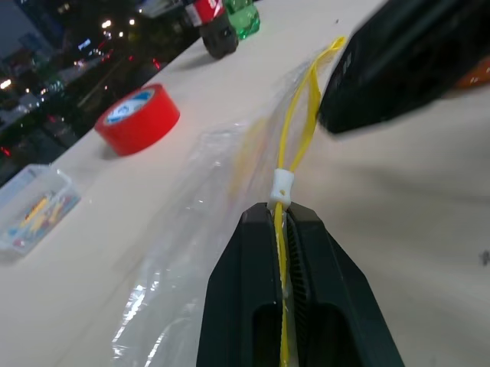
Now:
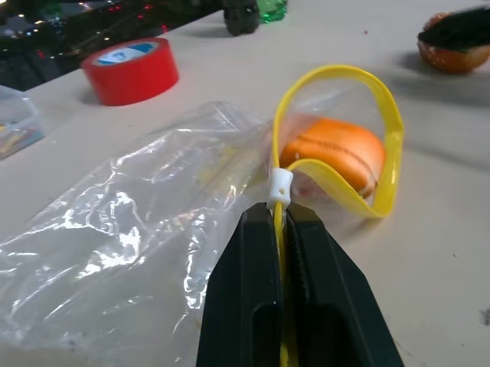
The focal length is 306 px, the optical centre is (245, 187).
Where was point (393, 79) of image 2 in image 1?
hidden
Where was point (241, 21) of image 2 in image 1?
[221, 44]
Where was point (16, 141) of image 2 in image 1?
[60, 209]
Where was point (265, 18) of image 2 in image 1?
[241, 35]
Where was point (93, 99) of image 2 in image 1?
[111, 154]
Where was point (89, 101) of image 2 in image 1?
[109, 156]
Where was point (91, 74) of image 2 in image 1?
[104, 133]
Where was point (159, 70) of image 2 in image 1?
[161, 113]
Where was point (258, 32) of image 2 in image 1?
[238, 50]
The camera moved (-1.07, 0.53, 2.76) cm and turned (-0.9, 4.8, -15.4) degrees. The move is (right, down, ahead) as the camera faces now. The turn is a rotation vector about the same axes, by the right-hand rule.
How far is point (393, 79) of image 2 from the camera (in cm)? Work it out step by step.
In image 1: hidden, so can't triangulate
Depth by eye ≈ 27.5 cm
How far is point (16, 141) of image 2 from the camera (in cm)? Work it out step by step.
In image 1: (60, 209)
Lens distortion: small
With the camera's turn undone = (60, 209) rotated by (0.9, -4.8, 15.4) degrees = (25, 149)
Parallax in x = 25 − 16 = 9 px, too small to triangulate
Depth by eye ≈ 31.5 cm
